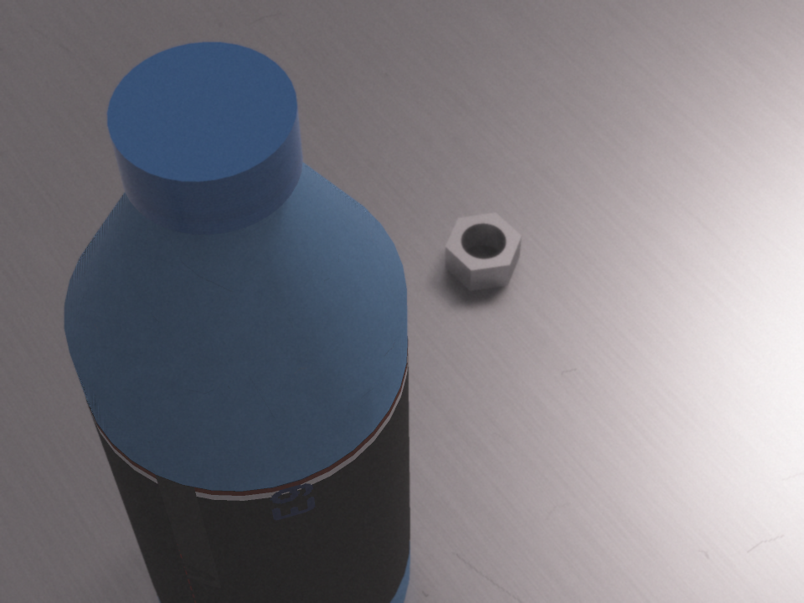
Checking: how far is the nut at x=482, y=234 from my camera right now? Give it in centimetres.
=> Roughly 41.5 cm.
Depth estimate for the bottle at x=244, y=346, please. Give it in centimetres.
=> About 24.0 cm.
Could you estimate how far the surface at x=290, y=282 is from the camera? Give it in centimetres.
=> Roughly 23.9 cm.
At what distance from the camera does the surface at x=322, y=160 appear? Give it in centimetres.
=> I'd say 43.9 cm.
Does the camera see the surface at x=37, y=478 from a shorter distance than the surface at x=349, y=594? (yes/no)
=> No
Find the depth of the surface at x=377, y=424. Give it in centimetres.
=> Somewhere near 26.9 cm.
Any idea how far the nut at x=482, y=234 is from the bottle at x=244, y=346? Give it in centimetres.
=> It comes to 18.4 cm.
